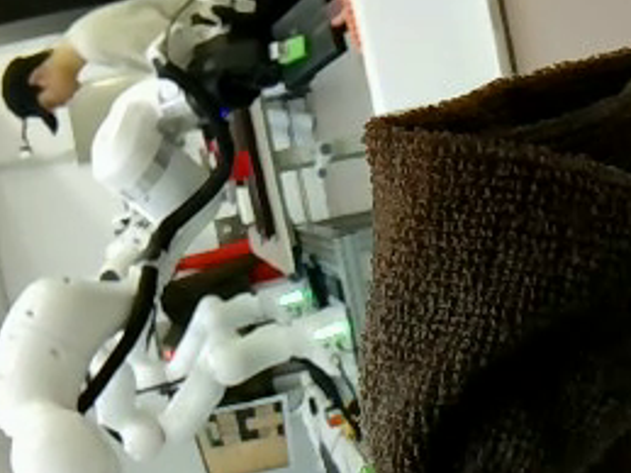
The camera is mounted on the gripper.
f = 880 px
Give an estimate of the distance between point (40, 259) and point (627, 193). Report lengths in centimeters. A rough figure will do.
My estimate is 559 cm.

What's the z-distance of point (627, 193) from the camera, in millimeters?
Looks like 115 mm.

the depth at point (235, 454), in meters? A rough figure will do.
Its depth is about 3.35 m.

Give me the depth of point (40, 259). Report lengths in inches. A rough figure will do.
I'd estimate 213 in.

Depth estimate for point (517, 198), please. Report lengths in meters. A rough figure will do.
0.12 m from the camera.

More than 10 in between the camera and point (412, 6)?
Yes

